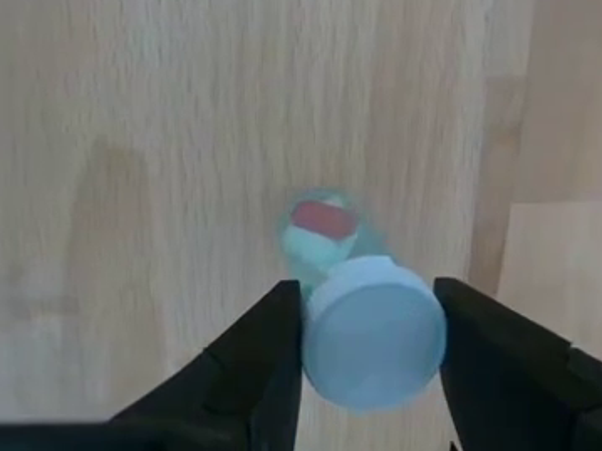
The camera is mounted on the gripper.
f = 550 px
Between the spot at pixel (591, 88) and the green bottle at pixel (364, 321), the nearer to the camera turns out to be the green bottle at pixel (364, 321).
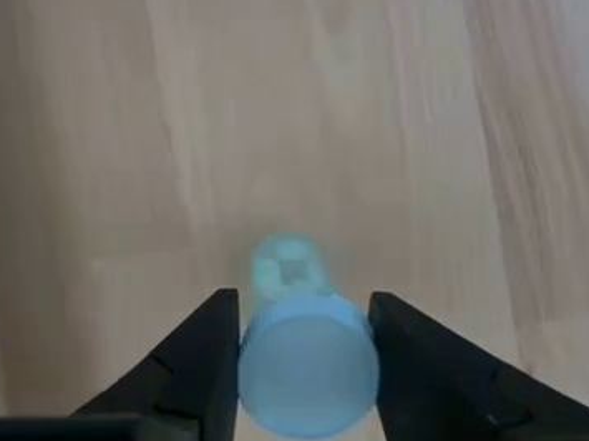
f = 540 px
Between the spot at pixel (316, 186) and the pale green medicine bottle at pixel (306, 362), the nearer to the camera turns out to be the pale green medicine bottle at pixel (306, 362).
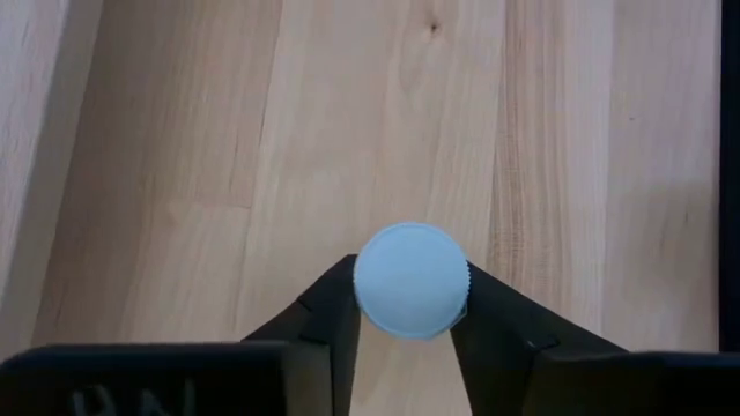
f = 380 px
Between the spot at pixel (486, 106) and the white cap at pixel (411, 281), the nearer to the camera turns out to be the white cap at pixel (411, 281).
